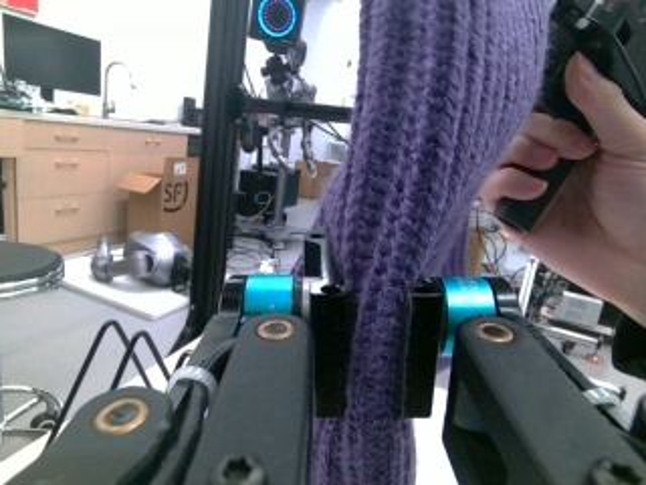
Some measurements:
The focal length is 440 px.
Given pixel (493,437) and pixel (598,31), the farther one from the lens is pixel (598,31).
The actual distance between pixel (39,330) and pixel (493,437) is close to 2216 millimeters.
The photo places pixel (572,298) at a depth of 2530 millimeters.
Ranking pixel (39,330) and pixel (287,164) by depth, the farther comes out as pixel (287,164).
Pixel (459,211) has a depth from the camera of 94 millimeters.
